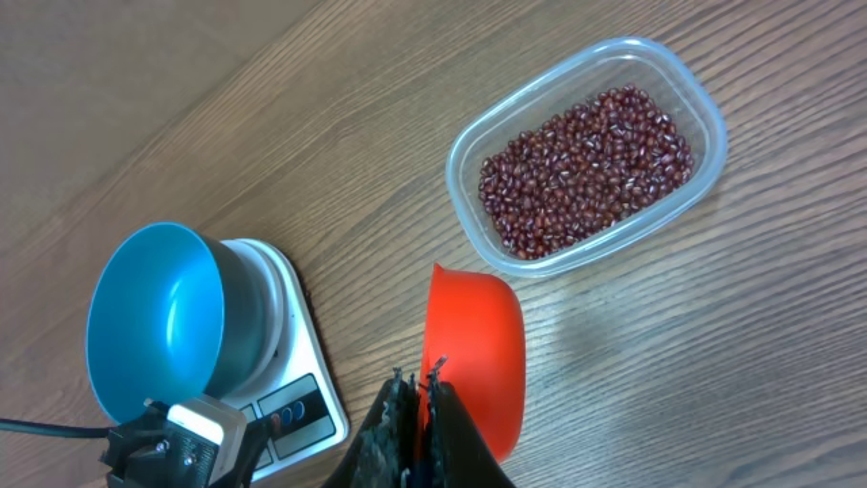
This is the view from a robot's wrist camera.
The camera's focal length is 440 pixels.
[request] Let's figure out how wide the bowl at x=625, y=60 is.
A. 85mm
B. 157mm
[reply] B. 157mm
[request] i need the depth for the bowl at x=625, y=60
A. 150mm
B. 275mm
[reply] B. 275mm
